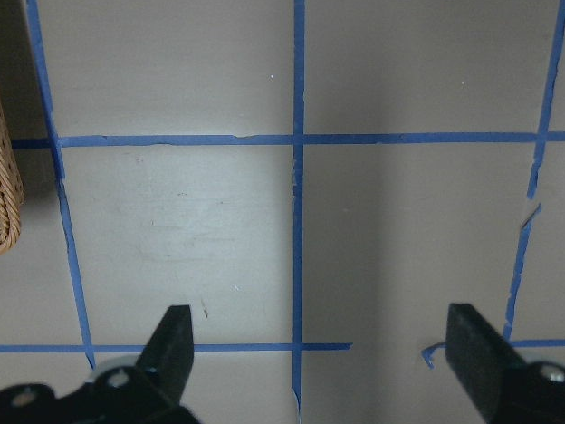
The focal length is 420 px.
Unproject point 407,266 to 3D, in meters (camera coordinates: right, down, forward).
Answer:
(0.136, 0.059, 0.458)

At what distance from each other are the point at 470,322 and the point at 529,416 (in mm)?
50

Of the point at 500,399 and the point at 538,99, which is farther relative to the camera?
the point at 538,99

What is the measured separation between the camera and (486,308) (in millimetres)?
474

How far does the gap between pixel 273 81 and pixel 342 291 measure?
233 millimetres

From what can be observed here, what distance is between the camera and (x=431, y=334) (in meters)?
0.484

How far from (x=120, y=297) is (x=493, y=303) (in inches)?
16.37

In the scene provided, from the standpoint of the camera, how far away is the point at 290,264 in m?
0.458

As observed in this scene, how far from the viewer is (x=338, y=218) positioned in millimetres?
441

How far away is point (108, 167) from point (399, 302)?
0.341m

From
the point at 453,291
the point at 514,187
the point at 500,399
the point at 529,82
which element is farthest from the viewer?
the point at 453,291

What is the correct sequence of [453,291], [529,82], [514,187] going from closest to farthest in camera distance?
[529,82], [514,187], [453,291]

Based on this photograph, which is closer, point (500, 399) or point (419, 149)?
point (500, 399)

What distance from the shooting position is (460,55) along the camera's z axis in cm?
39.0

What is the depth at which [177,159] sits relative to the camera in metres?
0.422

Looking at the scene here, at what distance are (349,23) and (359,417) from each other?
44.8 centimetres

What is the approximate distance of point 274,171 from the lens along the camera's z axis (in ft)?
1.397

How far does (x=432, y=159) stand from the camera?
42.1cm

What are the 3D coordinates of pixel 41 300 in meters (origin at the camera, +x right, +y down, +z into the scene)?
(-0.267, 0.098, 0.472)

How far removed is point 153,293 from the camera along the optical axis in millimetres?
469

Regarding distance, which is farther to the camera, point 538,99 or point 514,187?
point 514,187

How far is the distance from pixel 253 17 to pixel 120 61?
0.129 metres

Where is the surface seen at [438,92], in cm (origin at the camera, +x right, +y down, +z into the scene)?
(14.9, -11.3, 40.1)
